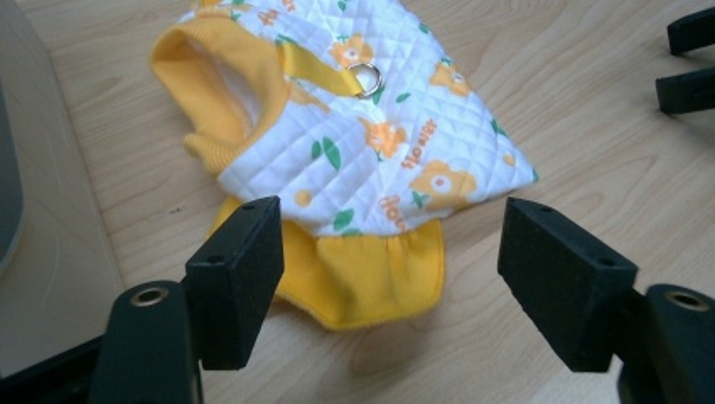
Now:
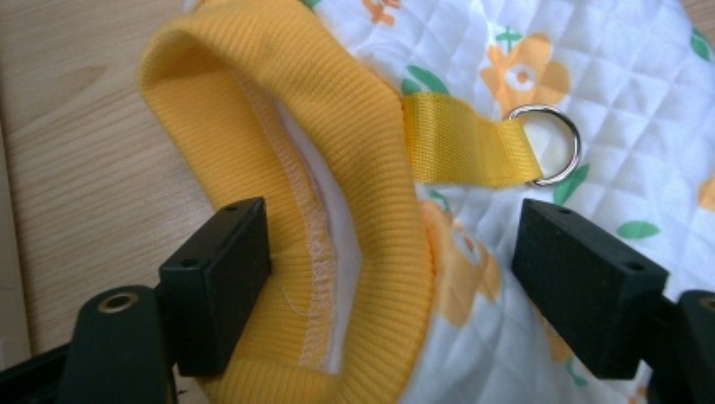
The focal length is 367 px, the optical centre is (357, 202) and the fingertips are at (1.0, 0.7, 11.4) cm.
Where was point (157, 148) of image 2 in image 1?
[157, 110]
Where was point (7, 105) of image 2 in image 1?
[65, 98]
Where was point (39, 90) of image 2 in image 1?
[83, 90]
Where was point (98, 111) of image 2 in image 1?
[119, 97]
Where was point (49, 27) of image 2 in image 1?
[85, 62]
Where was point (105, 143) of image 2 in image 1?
[125, 111]
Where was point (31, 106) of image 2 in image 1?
[79, 98]
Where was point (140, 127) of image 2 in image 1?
[145, 101]
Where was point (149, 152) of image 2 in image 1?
[152, 112]
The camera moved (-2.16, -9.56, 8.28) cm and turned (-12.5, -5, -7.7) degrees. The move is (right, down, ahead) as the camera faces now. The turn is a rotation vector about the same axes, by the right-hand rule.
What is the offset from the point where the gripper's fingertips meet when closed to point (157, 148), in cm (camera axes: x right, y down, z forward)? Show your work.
In image 1: (157, 110)
Lens distortion: small
Corrected for the turn = (157, 110) rotated by (12.5, 5, 7.7) degrees = (201, -1)
Parallax in y = -1 - 148 = -149 px
Pixels from centre = -1 - 202 = -203 px
Depth = (focal length * move down - pixels from centre * move ahead) / parallax = (367 * (-9.56) - (-203) * 8.28) / (-149) = (-3508.52 - (-1680.84)) / (-149) = -1827.68 / (-149) = 12.3 cm
Right of the camera = (x - centre x) * depth / focal length = (157 - 357) * 12.3 / 367 = -6.7 cm
Down from the camera = (y - centre y) * depth / focal length = (148 - 202) * 12.3 / 367 = -1.8 cm
From the fingertips = (right, down, depth) - fingertips = (-6.7, -1.8, 12.3) - (1.0, 0.7, 11.4) = (-7.7, -2.5, 0.9) cm
Is that point where the fingertips would close? no
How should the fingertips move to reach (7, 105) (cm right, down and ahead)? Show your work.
In image 1: (65, 98)
Lens distortion: small
Corrected for the turn = (65, 98) rotated by (12.5, 5, 7.7) degrees = (110, -25)
Parallax in y = -25 - 105 = -130 px
Pixels from centre = -25 - 202 = -227 px
Depth = (focal length * move down - pixels from centre * move ahead) / parallax = (367 * (-9.56) - (-227) * 8.28) / (-130) = (-3508.52 - (-1879.56)) / (-130) = -1628.96 / (-130) = 12.5 cm
Right of the camera = (x - centre x) * depth / focal length = (7 - 357) * 12.5 / 367 = -11.9 cm
Down from the camera = (y - centre y) * depth / focal length = (105 - 202) * 12.5 / 367 = -3.3 cm
From the fingertips = (right, down, depth) - fingertips = (-11.9, -3.3, 12.5) - (1.0, 0.7, 11.4) = (-12.9, -4.0, 1.1) cm
Is that point where the fingertips would close? no
